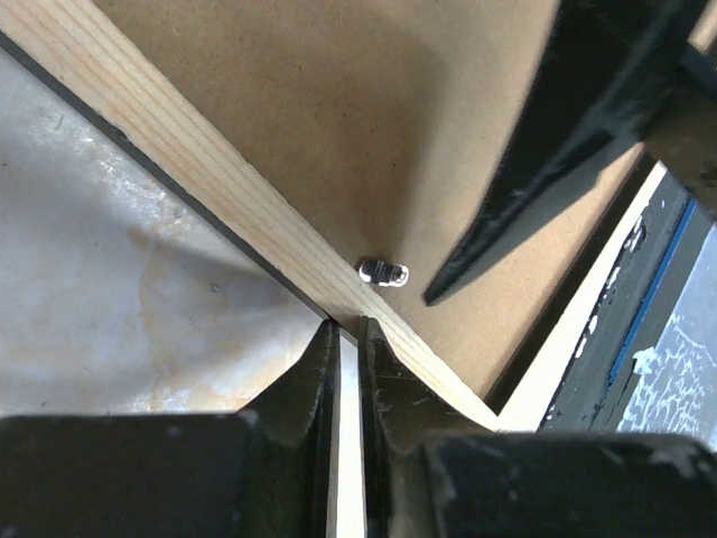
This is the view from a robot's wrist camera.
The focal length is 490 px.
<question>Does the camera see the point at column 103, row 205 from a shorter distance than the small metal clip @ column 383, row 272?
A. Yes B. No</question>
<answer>A</answer>
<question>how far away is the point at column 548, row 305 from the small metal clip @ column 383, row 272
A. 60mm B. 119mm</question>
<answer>B</answer>
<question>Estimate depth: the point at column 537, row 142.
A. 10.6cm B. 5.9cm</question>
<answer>A</answer>
